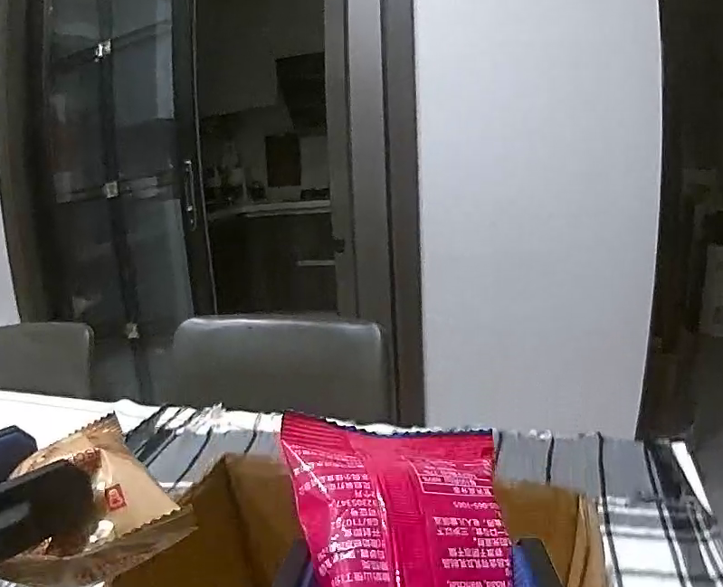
Along the camera's depth axis, how much farther is point <253, 147> than point <585, 216>? -> 2.63 m more distance.
how much behind point <258, 360> is point <186, 87> -> Roughly 0.77 m.
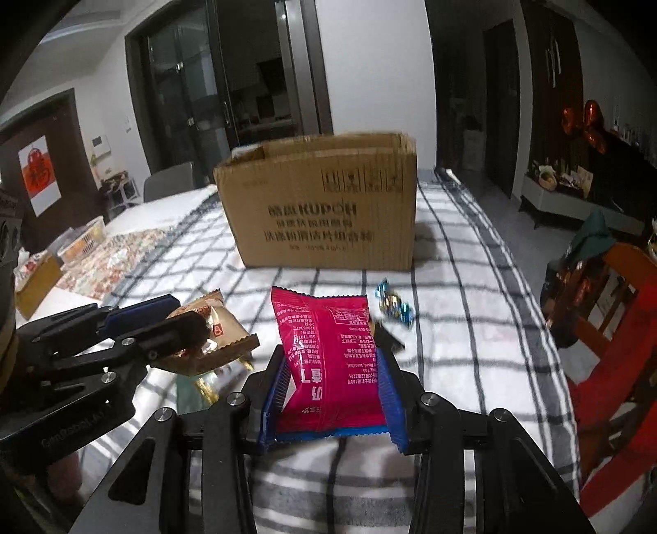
how much behind point <225, 334> is point <128, 179> -> Roughly 1.45 m.
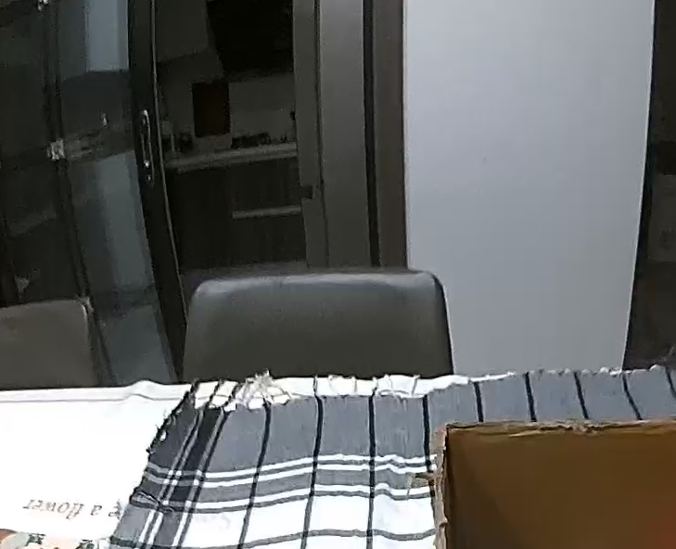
how much behind point <569, 26> is point <70, 259> -> Roughly 0.55 m.
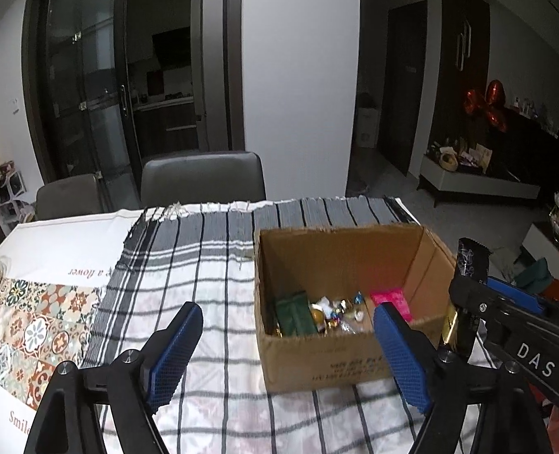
how much behind point <452, 208> is point <362, 54> -> Roughly 0.74 m.
